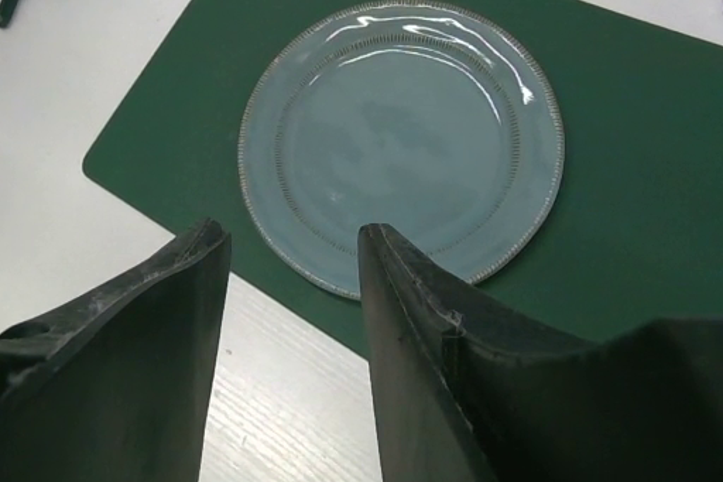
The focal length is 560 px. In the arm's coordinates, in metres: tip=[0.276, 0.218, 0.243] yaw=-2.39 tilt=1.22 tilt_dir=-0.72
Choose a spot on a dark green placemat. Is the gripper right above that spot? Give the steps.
Dark green placemat: pixel (648, 233)
Spot straight below the gripper: (382, 307)
Error right in the picture: about 0.167 m
Error up in the picture: about 0.041 m
Picture right, in the arm's axes = (cos(yaw), sin(yaw)) = (cos(-2.39), sin(-2.39)) = (-0.731, -0.683)
Picture up, in the arm's axes = (-sin(yaw), cos(yaw)) = (0.683, -0.731)
Move = error right * picture right + error up * picture up = 0.167 * (-0.731, -0.683) + 0.041 * (0.683, -0.731) = (-0.094, -0.144) m
Target = tip + move = (0.276, 0.218) + (-0.094, -0.144) = (0.182, 0.074) m
Length of the move = sqrt((-0.094)^2 + (-0.144)^2) = 0.172 m
Lined up (within 0.02 m)? 0.172 >= 0.02, so no
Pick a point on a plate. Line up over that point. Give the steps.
Plate: pixel (407, 116)
Spot straight below the gripper: (382, 307)
Error right in the picture: about 0.023 m
Error up in the picture: about 0.132 m
Picture right, in the arm's axes = (cos(yaw), sin(yaw)) = (cos(-2.39), sin(-2.39)) = (-0.731, -0.683)
Picture up, in the arm's axes = (-sin(yaw), cos(yaw)) = (0.683, -0.731)
Move = error right * picture right + error up * picture up = 0.023 * (-0.731, -0.683) + 0.132 * (0.683, -0.731) = (0.073, -0.112) m
Target = tip + move = (0.276, 0.218) + (0.073, -0.112) = (0.349, 0.106) m
Length of the move = sqrt(0.073^2 + (-0.112)^2) = 0.134 m
Lined up before the move (within 0.02 m)? 0.134 >= 0.02, so no
